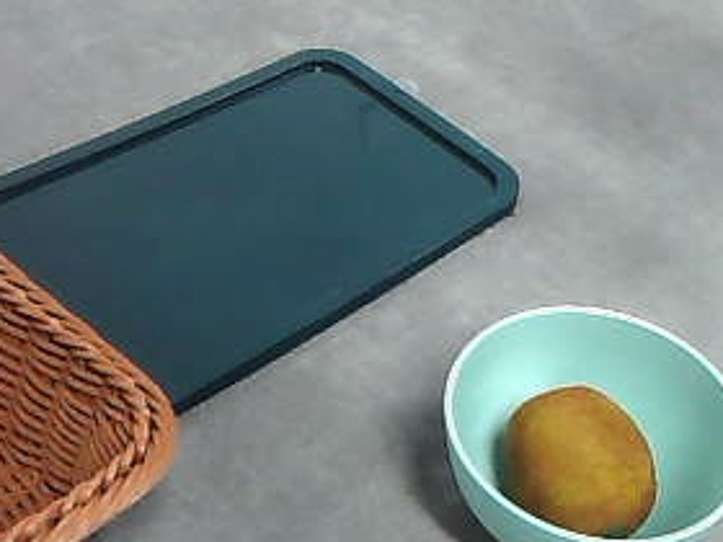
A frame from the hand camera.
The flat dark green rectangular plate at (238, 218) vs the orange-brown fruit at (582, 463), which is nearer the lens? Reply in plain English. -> It's the orange-brown fruit.
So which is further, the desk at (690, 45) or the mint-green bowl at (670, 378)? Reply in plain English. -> The desk is more distant.
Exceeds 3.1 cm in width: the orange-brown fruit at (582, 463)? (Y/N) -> Y.
